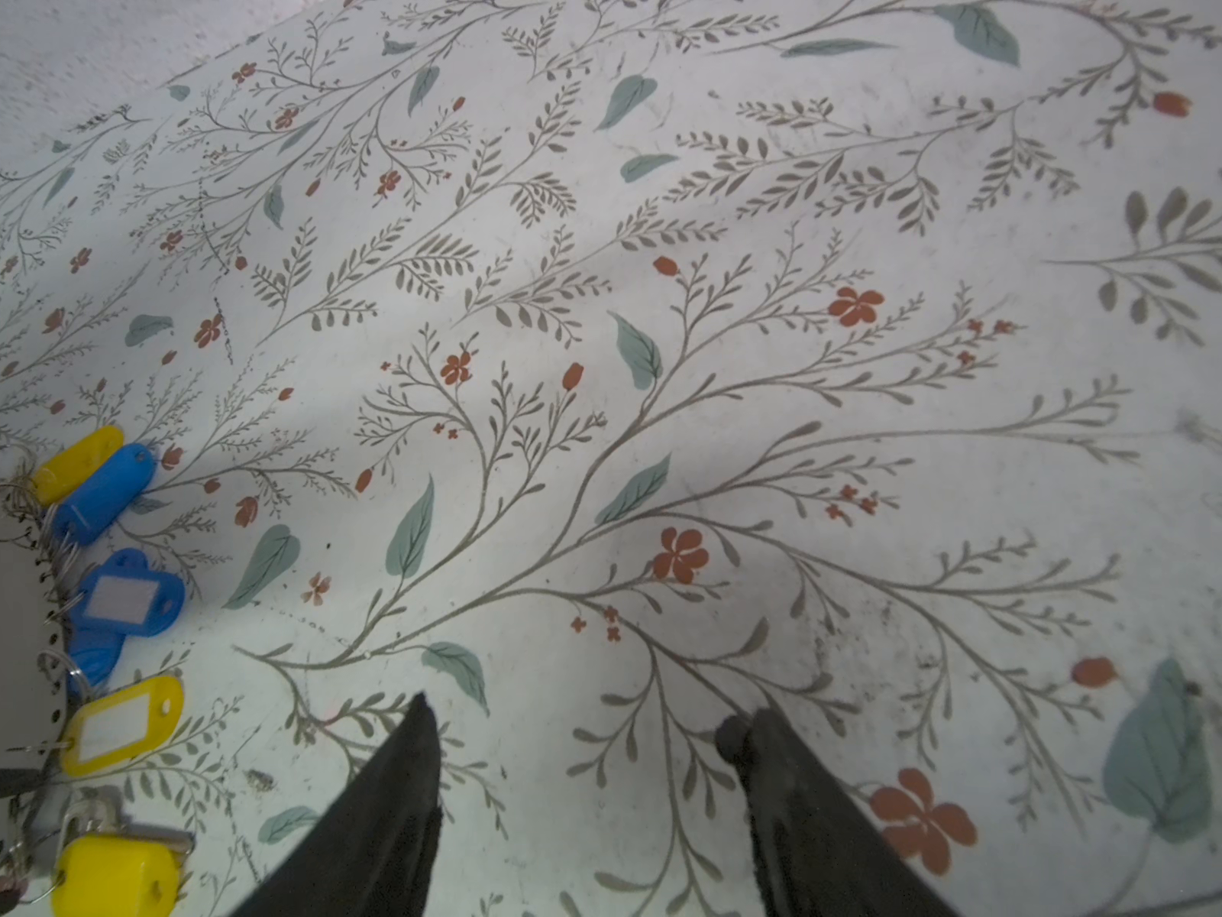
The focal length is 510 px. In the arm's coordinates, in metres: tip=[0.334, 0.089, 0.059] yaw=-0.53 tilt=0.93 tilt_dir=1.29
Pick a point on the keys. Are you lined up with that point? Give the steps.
Keys: pixel (121, 724)
Going straight down, the gripper lands at: (645, 725)
Error right in the picture ~ -0.185 m
Error up in the picture ~ -0.002 m
Picture right, in the arm's axes = (cos(yaw), sin(yaw)) = (cos(-0.53), sin(-0.53)) = (0.863, -0.506)
Picture up, in the arm's axes = (-sin(yaw), cos(yaw)) = (0.506, 0.863)
Move = error right * picture right + error up * picture up = -0.185 * (0.863, -0.506) + (-0.002) * (0.506, 0.863) = (-0.161, 0.092) m
Target = tip + move = (0.334, 0.089) + (-0.161, 0.092) = (0.173, 0.181) m
Length of the move = sqrt((-0.161)**2 + 0.092**2) = 0.185 m
Lined up (within 0.02 m)? 0.185 >= 0.02, so no
